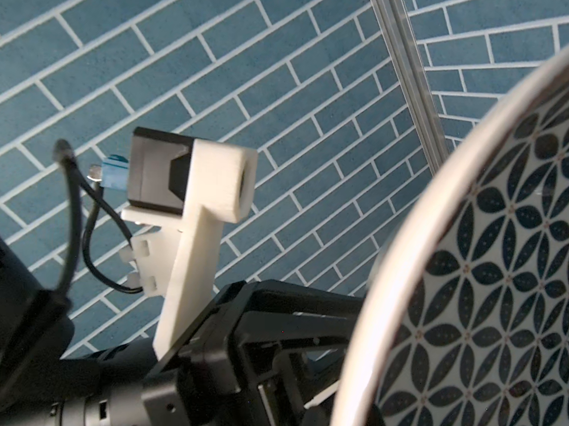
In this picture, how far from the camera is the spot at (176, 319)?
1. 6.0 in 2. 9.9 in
1
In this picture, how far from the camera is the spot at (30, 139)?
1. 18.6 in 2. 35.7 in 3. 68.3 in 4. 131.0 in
1
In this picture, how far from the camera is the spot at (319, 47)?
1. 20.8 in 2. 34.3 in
1
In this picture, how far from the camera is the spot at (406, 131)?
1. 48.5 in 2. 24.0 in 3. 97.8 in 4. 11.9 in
2
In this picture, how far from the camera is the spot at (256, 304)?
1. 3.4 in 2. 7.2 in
2
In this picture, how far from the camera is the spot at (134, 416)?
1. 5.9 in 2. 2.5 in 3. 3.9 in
1
